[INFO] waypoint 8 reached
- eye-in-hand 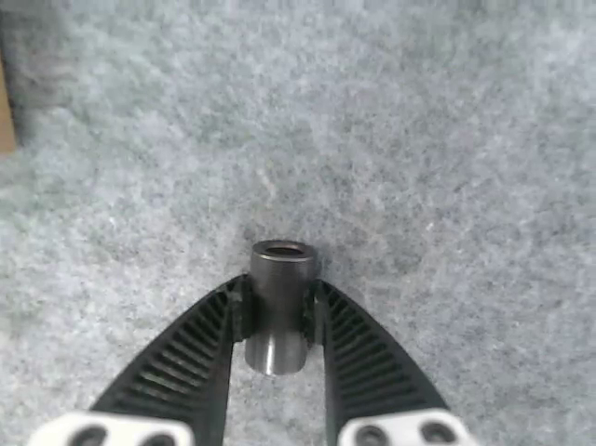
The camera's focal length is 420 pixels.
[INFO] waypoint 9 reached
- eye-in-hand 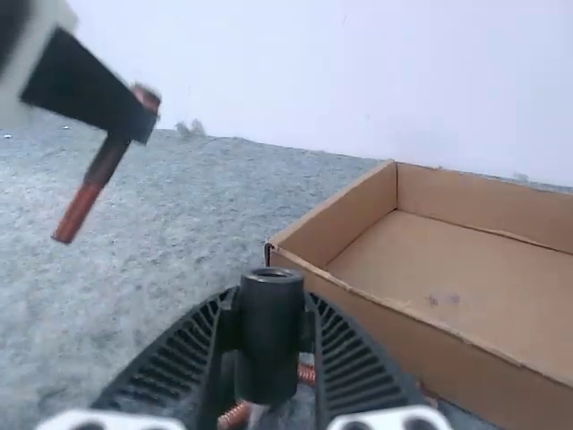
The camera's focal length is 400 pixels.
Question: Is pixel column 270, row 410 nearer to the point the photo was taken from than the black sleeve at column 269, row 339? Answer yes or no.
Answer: No

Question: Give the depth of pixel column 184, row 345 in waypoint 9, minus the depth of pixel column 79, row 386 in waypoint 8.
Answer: -3.8 centimetres

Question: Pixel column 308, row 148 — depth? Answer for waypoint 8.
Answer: 11.7 centimetres

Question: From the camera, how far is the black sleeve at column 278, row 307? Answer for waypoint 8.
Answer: 11.3 centimetres

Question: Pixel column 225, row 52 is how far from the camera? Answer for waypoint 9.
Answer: 48.8 centimetres

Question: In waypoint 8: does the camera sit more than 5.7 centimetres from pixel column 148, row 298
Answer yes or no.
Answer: Yes

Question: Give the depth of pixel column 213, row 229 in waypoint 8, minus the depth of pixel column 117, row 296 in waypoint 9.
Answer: -12.5 centimetres

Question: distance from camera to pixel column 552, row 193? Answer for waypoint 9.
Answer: 27.5 centimetres

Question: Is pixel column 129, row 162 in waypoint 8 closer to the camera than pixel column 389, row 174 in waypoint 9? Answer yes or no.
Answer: Yes

